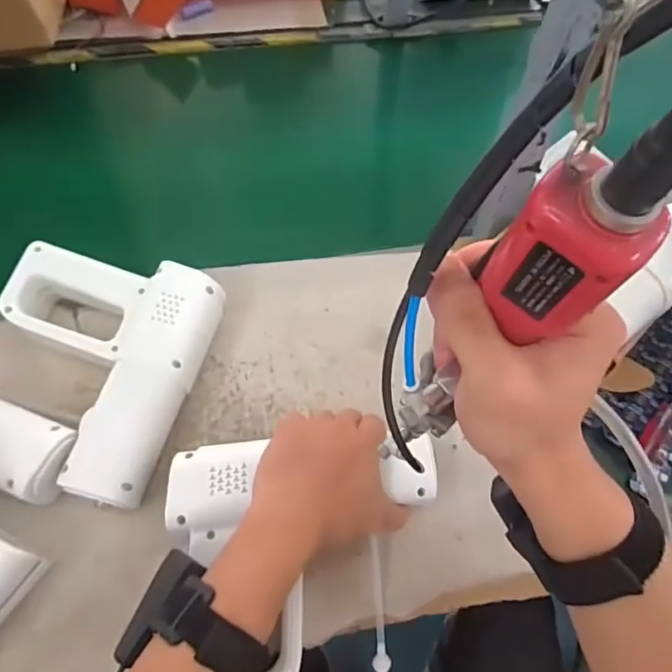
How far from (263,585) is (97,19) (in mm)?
836

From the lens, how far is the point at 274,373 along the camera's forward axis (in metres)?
0.54

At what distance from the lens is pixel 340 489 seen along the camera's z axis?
0.40m

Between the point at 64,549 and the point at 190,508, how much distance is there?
13.2 centimetres

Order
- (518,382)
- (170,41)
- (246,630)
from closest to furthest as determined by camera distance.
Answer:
(518,382), (246,630), (170,41)

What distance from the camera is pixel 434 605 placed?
0.45 metres

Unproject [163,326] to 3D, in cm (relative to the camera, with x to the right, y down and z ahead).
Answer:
(-14.7, -0.8, 47.5)

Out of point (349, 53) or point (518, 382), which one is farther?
point (349, 53)

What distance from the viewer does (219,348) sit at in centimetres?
54.2

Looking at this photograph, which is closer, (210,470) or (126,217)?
(210,470)

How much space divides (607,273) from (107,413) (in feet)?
1.33

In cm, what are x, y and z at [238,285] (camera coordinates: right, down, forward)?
(-9.8, -5.1, 55.5)

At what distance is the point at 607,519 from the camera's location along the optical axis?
0.25 metres

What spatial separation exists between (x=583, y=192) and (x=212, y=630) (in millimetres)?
303

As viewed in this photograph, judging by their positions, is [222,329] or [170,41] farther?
[170,41]

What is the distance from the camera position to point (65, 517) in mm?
478

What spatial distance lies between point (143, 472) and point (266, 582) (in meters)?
0.16

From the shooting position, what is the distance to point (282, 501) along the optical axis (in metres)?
0.38

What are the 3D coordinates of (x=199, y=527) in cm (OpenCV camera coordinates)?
(-10.3, 14.6, 42.4)

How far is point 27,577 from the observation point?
427 millimetres

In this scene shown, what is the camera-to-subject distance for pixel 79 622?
0.44 meters

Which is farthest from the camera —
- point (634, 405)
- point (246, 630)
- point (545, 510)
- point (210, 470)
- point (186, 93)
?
point (186, 93)

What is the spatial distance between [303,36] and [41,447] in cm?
66.8
